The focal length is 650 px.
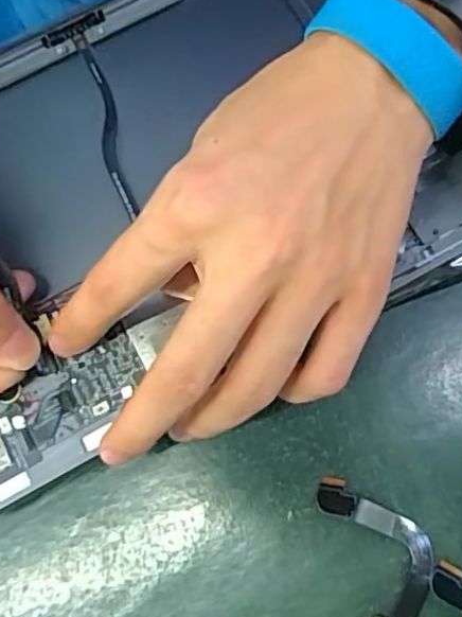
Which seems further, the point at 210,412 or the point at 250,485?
the point at 250,485

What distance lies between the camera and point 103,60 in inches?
11.10

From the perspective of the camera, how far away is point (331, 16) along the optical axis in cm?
22.0

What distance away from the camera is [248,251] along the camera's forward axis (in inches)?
7.42

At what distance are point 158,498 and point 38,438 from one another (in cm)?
5.2

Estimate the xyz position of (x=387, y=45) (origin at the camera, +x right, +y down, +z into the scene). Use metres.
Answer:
(0.051, -0.085, 0.206)

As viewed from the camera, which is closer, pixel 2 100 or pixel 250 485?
pixel 250 485

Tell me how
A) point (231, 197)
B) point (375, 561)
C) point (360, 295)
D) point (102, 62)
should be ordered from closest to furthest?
point (231, 197), point (360, 295), point (375, 561), point (102, 62)

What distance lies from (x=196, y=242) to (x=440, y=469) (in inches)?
5.45

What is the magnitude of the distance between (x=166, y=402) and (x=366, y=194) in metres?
0.091

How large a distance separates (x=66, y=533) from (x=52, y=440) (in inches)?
1.69

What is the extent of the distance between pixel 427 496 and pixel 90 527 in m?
0.133

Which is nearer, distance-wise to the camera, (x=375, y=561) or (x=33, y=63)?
(x=375, y=561)

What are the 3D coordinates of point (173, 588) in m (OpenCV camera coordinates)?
(-0.021, 0.108, 0.252)

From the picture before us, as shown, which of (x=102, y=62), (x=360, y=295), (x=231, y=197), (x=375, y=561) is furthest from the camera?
(x=102, y=62)

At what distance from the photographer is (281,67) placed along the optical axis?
21.7 cm

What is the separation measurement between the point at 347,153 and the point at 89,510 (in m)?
0.170

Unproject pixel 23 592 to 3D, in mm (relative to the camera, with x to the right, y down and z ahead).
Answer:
(-79, 110, 259)

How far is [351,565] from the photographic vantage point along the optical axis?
0.246m

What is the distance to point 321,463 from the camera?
257 millimetres

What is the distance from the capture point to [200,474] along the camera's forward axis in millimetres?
262

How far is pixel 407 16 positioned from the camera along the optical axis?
20.3 centimetres

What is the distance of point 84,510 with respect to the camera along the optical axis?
26.4 cm
